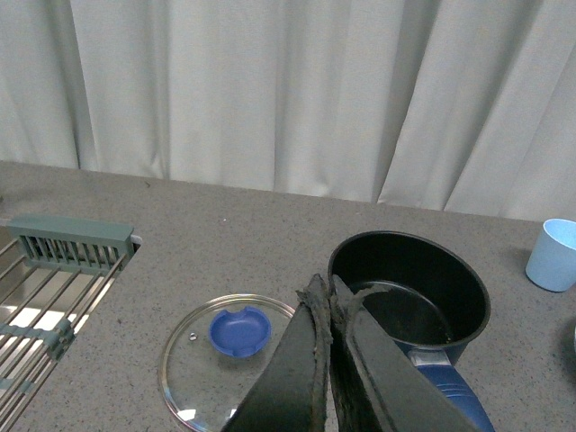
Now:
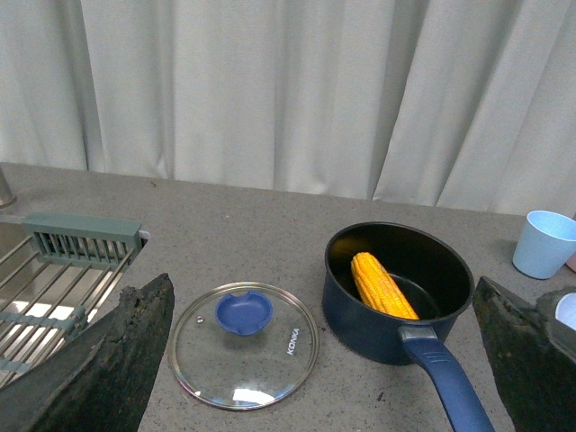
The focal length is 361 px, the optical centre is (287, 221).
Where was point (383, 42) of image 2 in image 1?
[393, 37]
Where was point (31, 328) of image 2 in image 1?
[15, 339]
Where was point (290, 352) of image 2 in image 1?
hidden
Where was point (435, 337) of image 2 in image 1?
[448, 363]
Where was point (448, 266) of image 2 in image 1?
[460, 281]
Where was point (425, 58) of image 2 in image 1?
[437, 55]
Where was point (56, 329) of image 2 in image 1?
[41, 341]
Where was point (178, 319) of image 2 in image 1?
[170, 335]
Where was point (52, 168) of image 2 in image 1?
[42, 166]
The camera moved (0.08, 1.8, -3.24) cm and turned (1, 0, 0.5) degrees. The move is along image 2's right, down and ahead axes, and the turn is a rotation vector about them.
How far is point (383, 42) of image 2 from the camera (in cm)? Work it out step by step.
Match in image 1: (393, 37)
Lens distortion: small
Without the rotation = (393, 37) rotated by (-1, 0, -0.5) degrees = (391, 44)
Disparity in x = 391 − 383 = 8 px, too small to triangulate
Depth ≈ 54.4 cm
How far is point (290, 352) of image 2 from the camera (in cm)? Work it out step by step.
Match in image 1: hidden, so can't triangulate
Depth ≈ 40.7 cm
